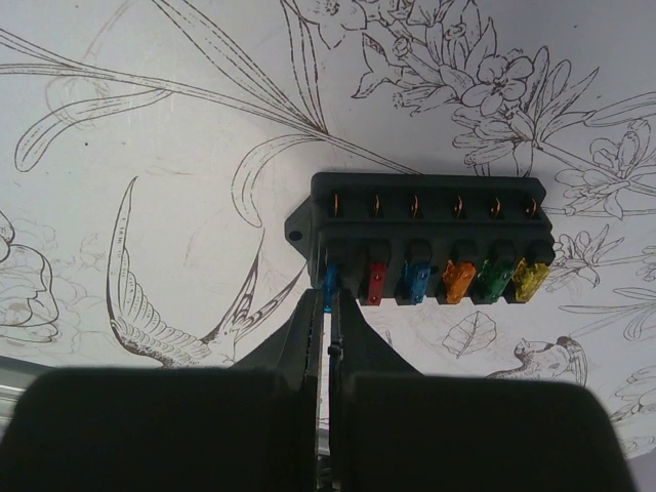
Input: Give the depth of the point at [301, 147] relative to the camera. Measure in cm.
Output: About 14.7 cm.
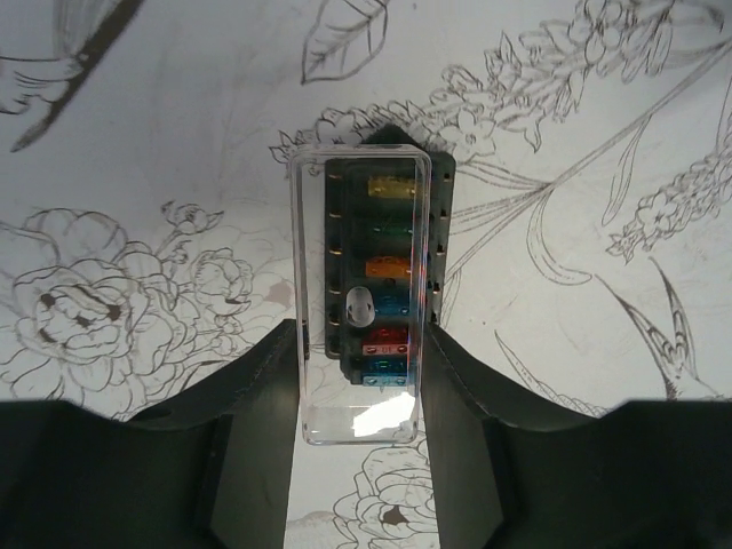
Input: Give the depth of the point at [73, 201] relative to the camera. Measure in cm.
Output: About 18.6 cm.
